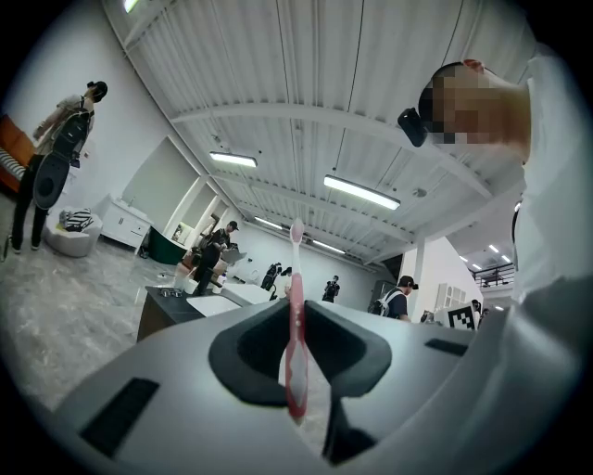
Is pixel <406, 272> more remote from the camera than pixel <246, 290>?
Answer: yep
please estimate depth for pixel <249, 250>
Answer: approx. 5.4 m
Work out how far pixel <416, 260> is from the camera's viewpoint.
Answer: approx. 2.2 m
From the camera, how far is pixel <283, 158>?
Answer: approx. 2.3 m
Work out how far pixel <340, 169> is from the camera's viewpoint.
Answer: approx. 2.1 m
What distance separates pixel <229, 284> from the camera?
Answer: approx. 2.2 m
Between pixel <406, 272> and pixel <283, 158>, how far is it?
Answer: approx. 3.7 m
